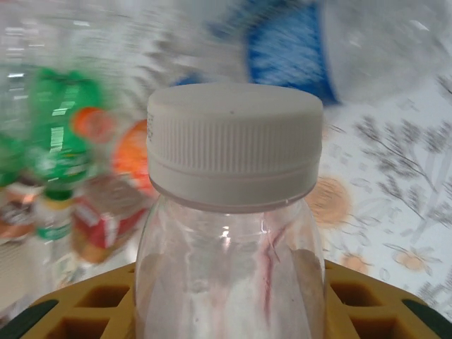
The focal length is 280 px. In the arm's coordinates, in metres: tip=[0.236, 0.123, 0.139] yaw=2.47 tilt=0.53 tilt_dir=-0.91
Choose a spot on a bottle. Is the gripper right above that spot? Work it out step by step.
Bottle: at (231, 265)
Spot straight below the gripper: (318, 162)
Gap right in the picture ≈ 0.014 m (as if seen from straight overhead; perspective puts the point's pixel left of the landing spot)
Gap up in the picture ≈ 0.024 m (as if seen from straight overhead; perspective puts the point's pixel below the landing spot)
Picture right, in the arm's axes = (cos(yaw), sin(yaw)) = (cos(2.47), sin(2.47)) = (-0.783, 0.622)
Picture up, in the arm's axes = (-sin(yaw), cos(yaw)) = (-0.622, -0.783)
Move = gap right × picture right + gap up × picture up = 0.014 × (-0.783, 0.622) + 0.024 × (-0.622, -0.783) = (-0.026, -0.010) m
New position = tip + move = (0.236, 0.123) + (-0.026, -0.010) = (0.210, 0.113) m
Distance to move = √((-0.026)² + (-0.010)²) = 0.028 m
Lined up (within 0.02 m)? 0.028 ≥ 0.02, so no
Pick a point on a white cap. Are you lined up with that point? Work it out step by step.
White cap: at (231, 145)
Spot straight below the gripper: (318, 162)
Gap right in the picture ≈ 0.012 m (as if seen from straight overhead; perspective puts the point's pixel left of the landing spot)
Gap up in the picture ≈ 0.049 m
Picture right, in the arm's axes = (cos(yaw), sin(yaw)) = (cos(2.47), sin(2.47)) = (-0.783, 0.622)
Picture up, in the arm's axes = (-sin(yaw), cos(yaw)) = (-0.622, -0.783)
Move = gap right × picture right + gap up × picture up = 0.012 × (-0.783, 0.622) + 0.049 × (-0.622, -0.783) = (-0.040, -0.031) m
New position = tip + move = (0.236, 0.123) + (-0.040, -0.031) = (0.196, 0.092) m
Distance to move = √((-0.040)² + (-0.031)²) = 0.051 m
Lined up (within 0.02 m)? 0.051 ≥ 0.02, so no
